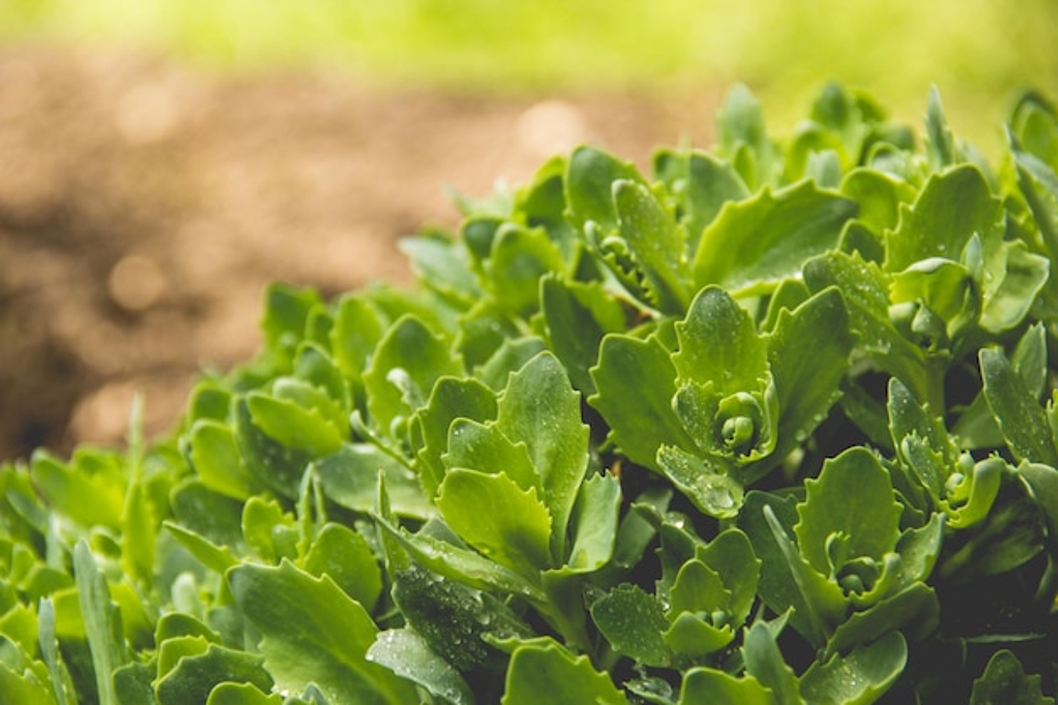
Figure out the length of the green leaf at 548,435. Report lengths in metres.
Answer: 0.047
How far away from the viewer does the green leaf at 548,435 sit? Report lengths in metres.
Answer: 0.483
